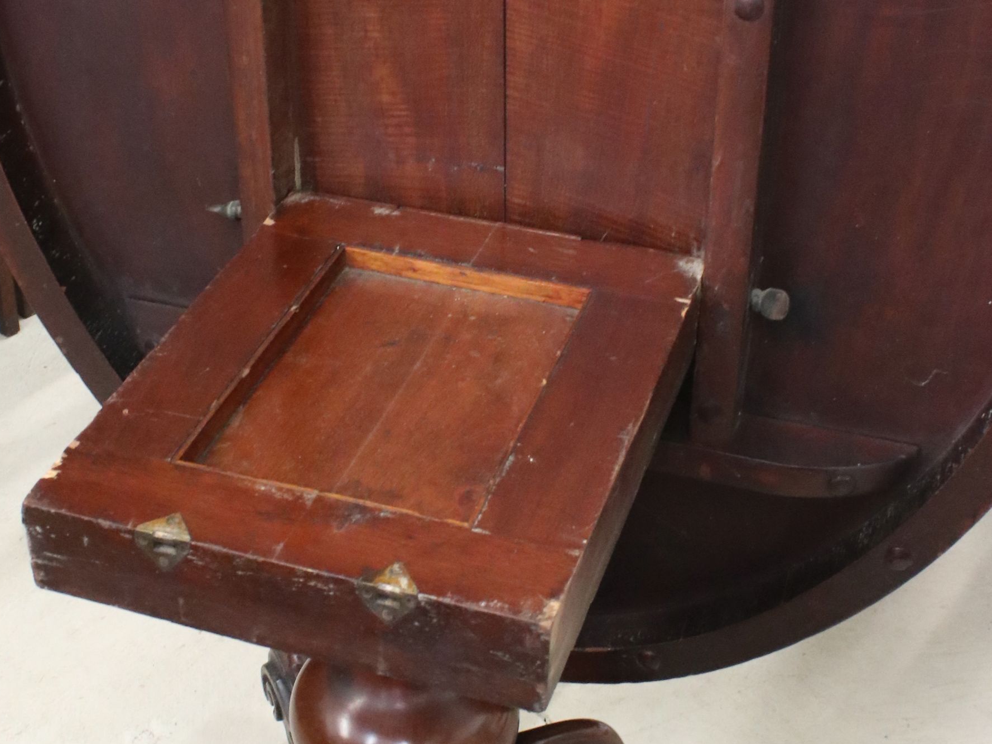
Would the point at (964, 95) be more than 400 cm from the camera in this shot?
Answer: No
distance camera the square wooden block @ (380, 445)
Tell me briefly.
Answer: 176 cm from the camera.
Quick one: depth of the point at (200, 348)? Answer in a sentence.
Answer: It's roughly 184 cm from the lens.
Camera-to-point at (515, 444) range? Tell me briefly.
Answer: Looks like 175 cm.
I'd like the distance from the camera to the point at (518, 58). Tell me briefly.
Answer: Estimated at 190 cm.
